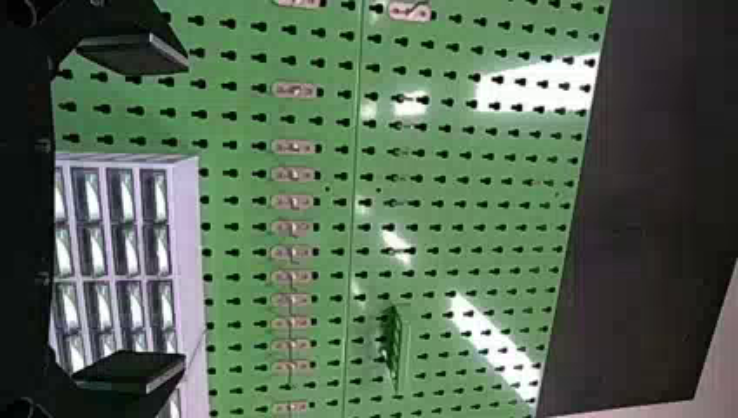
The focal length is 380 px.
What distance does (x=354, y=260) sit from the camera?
0.754m

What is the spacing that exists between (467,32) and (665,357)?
110.0 cm

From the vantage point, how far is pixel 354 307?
0.777 meters

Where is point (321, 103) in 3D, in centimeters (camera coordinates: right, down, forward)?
(-8.4, -19.4, 67.4)

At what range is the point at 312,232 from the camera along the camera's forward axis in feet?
2.375

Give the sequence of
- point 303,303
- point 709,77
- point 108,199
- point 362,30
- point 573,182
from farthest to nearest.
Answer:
point 709,77
point 573,182
point 303,303
point 362,30
point 108,199

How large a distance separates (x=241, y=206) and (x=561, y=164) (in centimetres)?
66.0

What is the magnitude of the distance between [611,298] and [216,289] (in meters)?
0.988

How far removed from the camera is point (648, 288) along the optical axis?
1.014 m

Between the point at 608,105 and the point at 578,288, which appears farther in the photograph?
the point at 578,288

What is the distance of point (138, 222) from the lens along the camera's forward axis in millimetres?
514

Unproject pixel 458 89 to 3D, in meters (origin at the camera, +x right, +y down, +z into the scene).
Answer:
(0.173, -0.233, 0.717)

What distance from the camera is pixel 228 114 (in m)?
0.666

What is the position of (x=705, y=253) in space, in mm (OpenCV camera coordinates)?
(924, 114, 1018)

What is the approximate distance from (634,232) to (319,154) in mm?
835

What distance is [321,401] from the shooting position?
2.660 feet

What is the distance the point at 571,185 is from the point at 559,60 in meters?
0.263

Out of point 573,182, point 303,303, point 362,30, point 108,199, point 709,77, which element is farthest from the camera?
point 709,77

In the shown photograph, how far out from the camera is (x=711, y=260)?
102.9 cm

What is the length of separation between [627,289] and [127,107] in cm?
122.2

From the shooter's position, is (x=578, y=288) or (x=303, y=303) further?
(x=578, y=288)

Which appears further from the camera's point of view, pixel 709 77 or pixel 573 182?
pixel 709 77

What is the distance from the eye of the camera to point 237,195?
0.681 meters
